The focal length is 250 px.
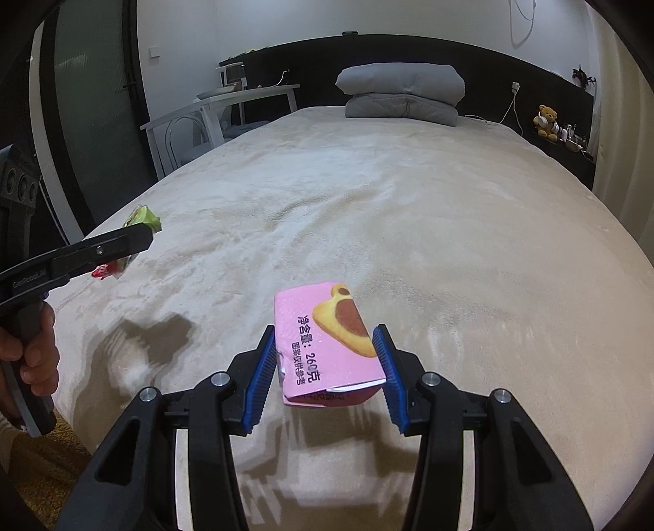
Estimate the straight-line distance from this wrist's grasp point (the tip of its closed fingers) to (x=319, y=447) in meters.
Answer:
0.082

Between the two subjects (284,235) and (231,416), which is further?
(284,235)

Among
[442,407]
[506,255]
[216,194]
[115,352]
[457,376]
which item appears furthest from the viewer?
[216,194]

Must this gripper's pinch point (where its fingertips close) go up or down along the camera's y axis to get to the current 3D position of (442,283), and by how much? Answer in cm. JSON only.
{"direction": "up", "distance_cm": 2.4}

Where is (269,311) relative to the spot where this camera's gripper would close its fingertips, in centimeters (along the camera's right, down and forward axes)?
(-5.2, 0.2, 10.0)

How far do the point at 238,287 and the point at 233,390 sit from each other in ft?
0.649

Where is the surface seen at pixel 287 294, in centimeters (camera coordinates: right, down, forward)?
(-1.9, 1.2, 12.8)

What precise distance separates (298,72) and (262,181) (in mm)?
1602

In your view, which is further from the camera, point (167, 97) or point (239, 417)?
point (167, 97)

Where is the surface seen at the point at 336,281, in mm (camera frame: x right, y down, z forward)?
(12, 11, 250)

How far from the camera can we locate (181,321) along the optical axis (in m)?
0.225

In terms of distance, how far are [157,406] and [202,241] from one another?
303 mm

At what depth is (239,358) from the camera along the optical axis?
89 millimetres

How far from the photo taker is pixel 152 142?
1.047 meters

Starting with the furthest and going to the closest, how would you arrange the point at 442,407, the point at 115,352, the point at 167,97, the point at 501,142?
the point at 167,97 → the point at 501,142 → the point at 115,352 → the point at 442,407

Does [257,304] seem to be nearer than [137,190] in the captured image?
Yes

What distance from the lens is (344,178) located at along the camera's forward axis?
17.06 inches

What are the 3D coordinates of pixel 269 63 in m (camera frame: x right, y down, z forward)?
(-0.417, -1.597, 1.405)

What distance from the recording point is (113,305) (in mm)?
235

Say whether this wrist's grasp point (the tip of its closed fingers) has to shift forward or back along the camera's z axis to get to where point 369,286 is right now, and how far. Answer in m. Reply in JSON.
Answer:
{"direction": "forward", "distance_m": 0.110}

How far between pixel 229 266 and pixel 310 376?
0.748 feet

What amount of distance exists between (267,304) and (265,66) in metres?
2.055

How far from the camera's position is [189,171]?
24.96 inches

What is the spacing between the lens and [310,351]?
3.90 inches

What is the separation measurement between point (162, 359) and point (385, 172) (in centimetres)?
46.2

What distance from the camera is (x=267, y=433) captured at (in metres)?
0.147

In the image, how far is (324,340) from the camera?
10.3 cm
